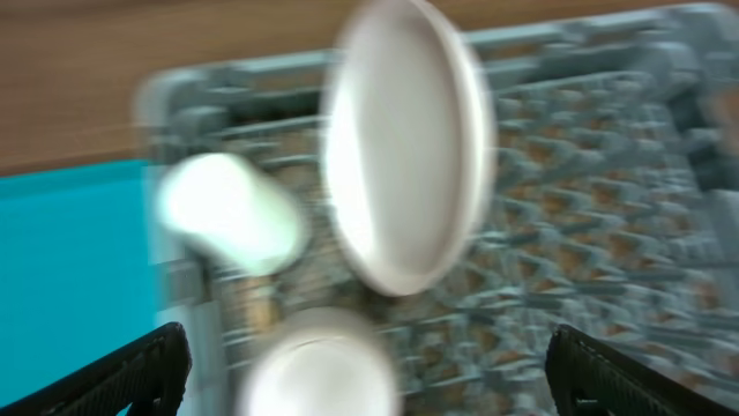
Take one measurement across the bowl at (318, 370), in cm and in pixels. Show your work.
Actual span ≈ 8.9 cm
Edge pixels: (254, 361), (392, 361)
Span in the image = 392 − 254 = 138 px
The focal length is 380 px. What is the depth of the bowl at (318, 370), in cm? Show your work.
Distance from the camera = focal length × actual span / span in the image = 380 × 8.9 / 138 = 24.5 cm
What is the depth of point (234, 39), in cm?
39.1
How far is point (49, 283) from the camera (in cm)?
32.3
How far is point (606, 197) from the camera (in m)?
0.363
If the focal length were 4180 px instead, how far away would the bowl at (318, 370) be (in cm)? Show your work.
Distance from the camera = focal length × actual span / span in the image = 4180 × 8.9 / 138 = 269.6 cm
